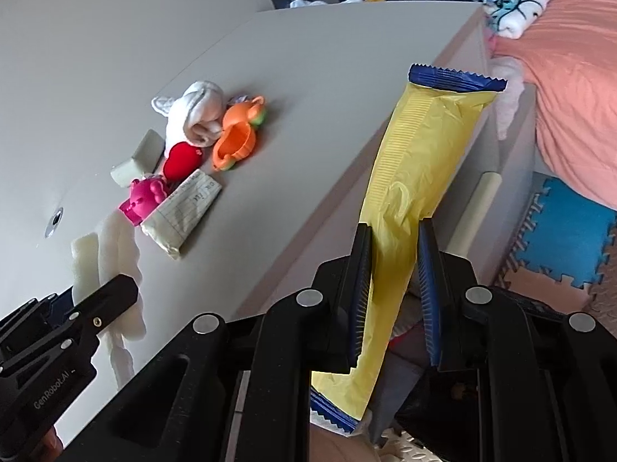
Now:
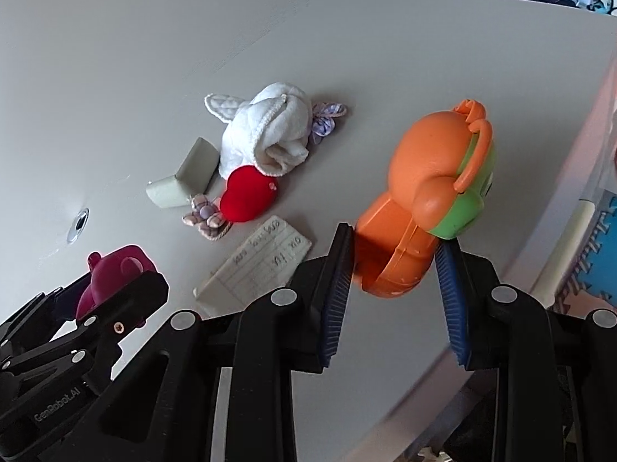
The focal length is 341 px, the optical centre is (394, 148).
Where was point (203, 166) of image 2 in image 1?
[153, 150]
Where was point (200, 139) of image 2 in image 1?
[151, 130]
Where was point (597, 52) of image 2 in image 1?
[447, 32]
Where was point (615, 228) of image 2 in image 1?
[550, 207]
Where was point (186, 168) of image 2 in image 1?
[140, 150]
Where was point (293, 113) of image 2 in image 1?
[208, 100]
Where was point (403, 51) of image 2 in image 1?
[300, 53]
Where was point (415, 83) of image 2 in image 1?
[303, 75]
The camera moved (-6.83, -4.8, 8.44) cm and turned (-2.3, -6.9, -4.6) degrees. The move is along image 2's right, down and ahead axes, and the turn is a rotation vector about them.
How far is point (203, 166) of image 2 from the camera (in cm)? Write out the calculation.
Match in image 1: (153, 150)
Lens distortion: too large to triangulate
Depth ~ 27.4 cm
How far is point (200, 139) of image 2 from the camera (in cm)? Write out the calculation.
Match in image 1: (151, 130)
Lens distortion: too large to triangulate
Depth ~ 27.7 cm
